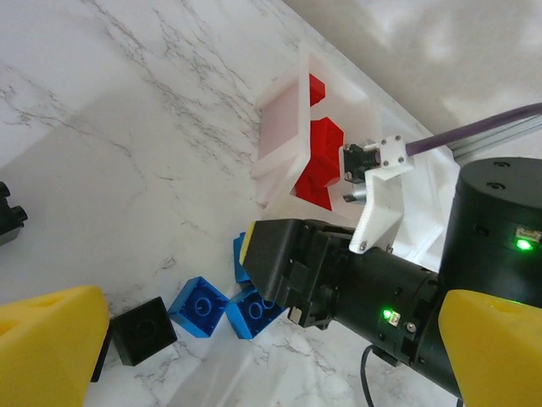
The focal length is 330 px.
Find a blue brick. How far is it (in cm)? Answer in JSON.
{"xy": [198, 307], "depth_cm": 24.1}
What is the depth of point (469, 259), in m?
0.14
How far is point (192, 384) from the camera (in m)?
0.24
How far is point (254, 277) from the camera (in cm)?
23.0
